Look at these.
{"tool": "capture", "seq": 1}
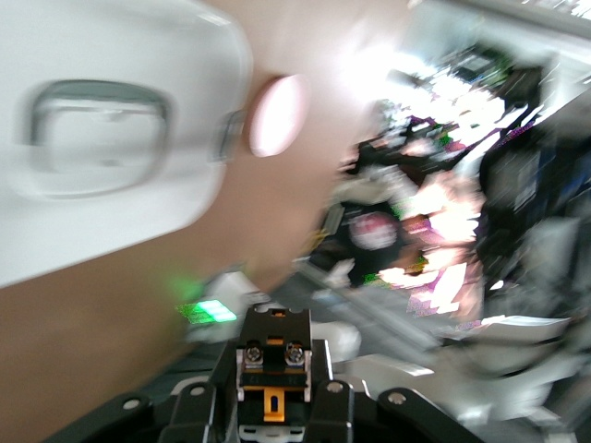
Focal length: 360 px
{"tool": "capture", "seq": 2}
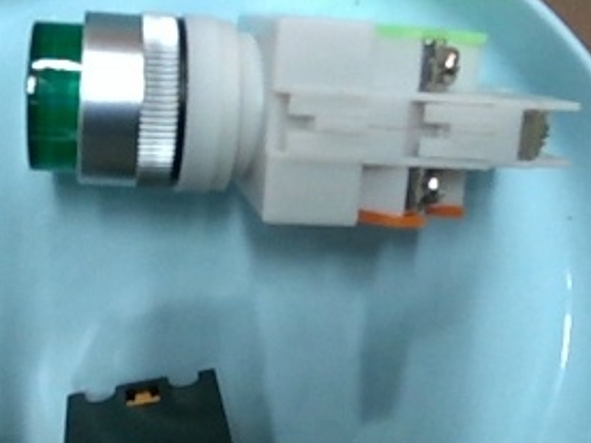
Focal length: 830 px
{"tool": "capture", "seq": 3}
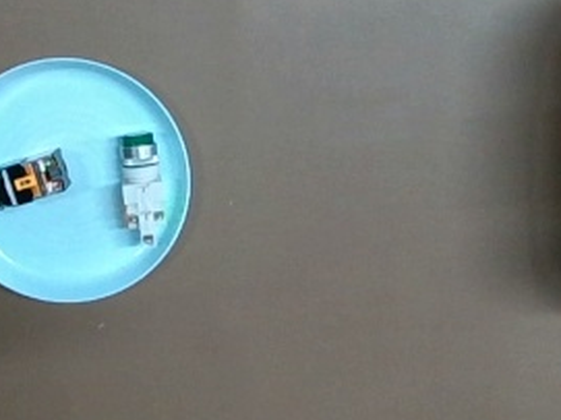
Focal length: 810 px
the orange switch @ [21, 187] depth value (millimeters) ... 560
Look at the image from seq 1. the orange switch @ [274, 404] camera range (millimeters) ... 132
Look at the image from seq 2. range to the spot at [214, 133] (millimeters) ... 121
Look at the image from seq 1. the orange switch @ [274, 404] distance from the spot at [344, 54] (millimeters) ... 1006
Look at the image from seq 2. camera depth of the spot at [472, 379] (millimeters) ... 174
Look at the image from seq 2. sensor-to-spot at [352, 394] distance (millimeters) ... 169
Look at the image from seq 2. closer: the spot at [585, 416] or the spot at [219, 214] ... spot at [219, 214]
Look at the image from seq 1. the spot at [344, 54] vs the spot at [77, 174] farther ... spot at [344, 54]
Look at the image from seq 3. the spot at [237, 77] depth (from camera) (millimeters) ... 600
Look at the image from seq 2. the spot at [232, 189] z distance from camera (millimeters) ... 152
